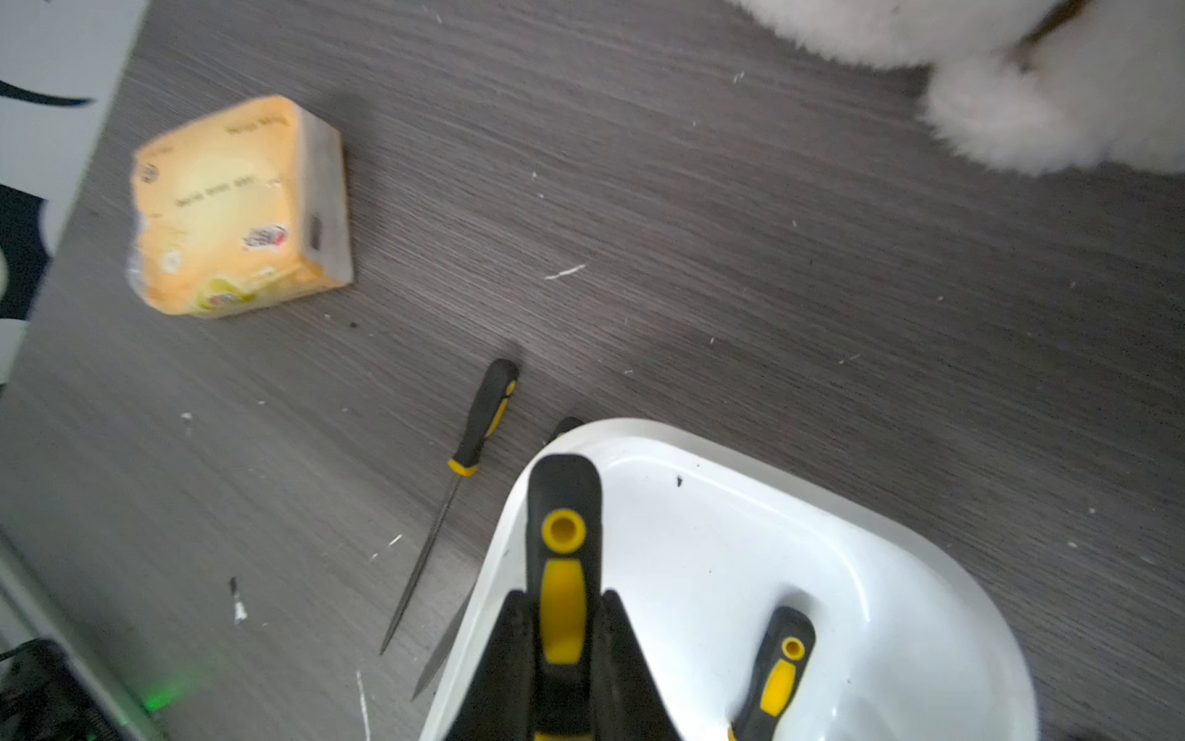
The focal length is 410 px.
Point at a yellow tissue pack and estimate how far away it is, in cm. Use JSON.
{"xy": [236, 181], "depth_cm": 23.9}
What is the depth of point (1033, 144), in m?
0.154
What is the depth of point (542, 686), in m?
0.069
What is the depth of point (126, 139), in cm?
34.1
